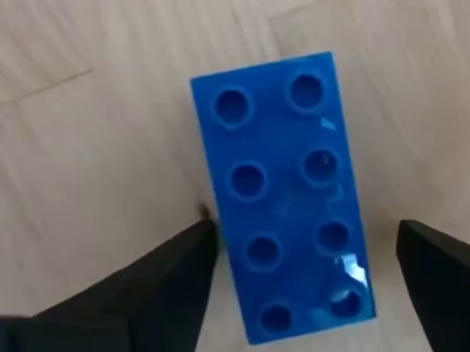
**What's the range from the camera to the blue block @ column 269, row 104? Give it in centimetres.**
About 8.2 cm

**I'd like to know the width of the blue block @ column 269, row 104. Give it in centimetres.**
About 2.9 cm

